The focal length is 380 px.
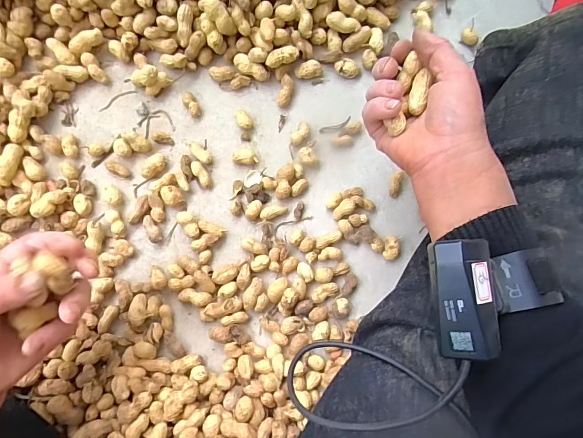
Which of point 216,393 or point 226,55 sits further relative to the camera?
point 226,55

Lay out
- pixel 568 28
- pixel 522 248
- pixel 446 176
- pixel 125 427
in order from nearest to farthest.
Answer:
pixel 522 248 < pixel 446 176 < pixel 125 427 < pixel 568 28

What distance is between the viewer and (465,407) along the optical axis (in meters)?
0.27

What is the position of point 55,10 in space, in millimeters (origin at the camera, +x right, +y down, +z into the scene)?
(-225, -199, 361)

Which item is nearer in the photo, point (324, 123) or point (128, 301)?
point (128, 301)

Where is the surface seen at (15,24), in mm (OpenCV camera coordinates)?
(-272, -192, 373)

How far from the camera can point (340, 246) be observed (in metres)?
0.40

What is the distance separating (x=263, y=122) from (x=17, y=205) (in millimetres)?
249

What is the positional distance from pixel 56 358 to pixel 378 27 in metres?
0.46

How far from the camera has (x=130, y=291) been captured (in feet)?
1.19

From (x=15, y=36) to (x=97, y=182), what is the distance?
6.40 inches

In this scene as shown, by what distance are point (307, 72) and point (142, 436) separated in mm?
382

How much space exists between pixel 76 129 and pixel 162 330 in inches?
8.68

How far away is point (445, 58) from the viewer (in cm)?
27.4

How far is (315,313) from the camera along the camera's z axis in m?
0.37

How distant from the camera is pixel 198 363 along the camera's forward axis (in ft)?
1.17

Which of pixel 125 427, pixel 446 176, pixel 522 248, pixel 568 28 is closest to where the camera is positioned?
pixel 522 248

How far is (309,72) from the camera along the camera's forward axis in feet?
1.31

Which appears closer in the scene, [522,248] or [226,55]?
[522,248]

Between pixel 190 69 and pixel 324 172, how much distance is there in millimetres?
176

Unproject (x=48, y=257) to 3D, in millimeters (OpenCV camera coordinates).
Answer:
(-160, 25, 247)

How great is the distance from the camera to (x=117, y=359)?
35.1 cm

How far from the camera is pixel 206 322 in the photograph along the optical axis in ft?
1.21
